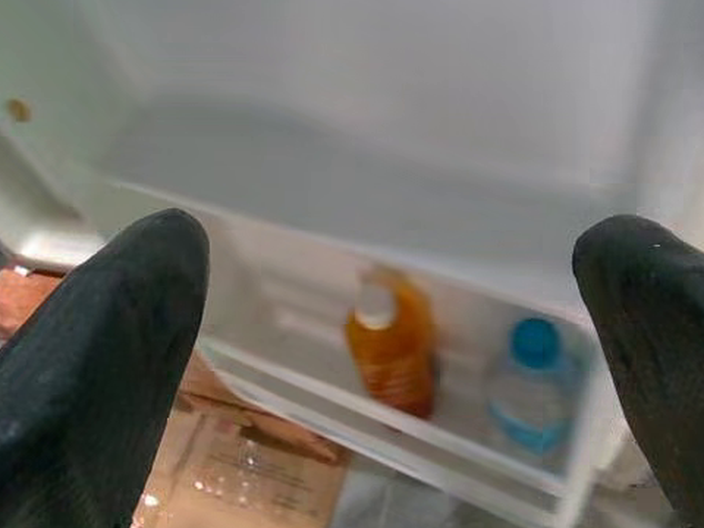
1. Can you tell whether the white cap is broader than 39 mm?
No
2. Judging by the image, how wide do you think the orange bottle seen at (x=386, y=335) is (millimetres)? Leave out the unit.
57
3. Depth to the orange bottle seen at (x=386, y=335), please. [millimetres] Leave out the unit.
415
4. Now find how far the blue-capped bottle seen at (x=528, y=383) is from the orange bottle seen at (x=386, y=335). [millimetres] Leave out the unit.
101
